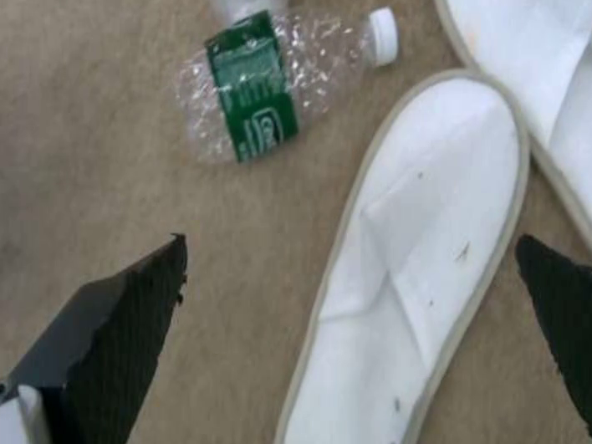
**How far into the scene is pixel (218, 264), counting from the camera? Reply in plain English.**
Roughly 30.5 centimetres from the viewpoint.

**Tell which is farther away: pixel (314, 325) or pixel (302, 237). Reply in plain English.**
Pixel (302, 237) lies farther out.

**I'm trying to tell which is farther from the camera, pixel (308, 118) or pixel (126, 36). Reply in plain English.**
Looks like pixel (126, 36).

**Checking: how far is pixel (297, 431) from my camera right now? Reply in plain English.**
It's about 23.6 centimetres away.

**What's the distance from my viewpoint to pixel (282, 141)? Reply in plain English.**
About 31.9 centimetres.

